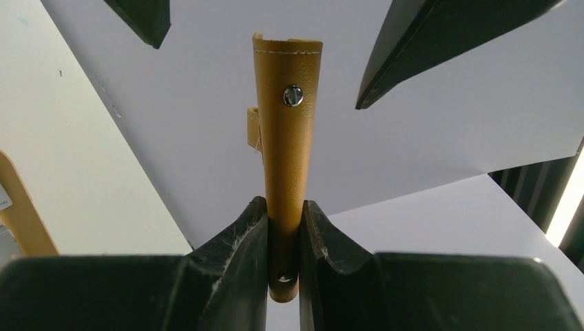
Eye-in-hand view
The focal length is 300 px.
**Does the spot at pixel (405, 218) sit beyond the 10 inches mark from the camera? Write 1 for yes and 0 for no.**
1

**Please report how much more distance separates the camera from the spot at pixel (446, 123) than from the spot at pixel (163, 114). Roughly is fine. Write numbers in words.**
Four inches

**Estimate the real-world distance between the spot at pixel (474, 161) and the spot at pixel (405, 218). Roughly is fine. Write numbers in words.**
Eleven inches

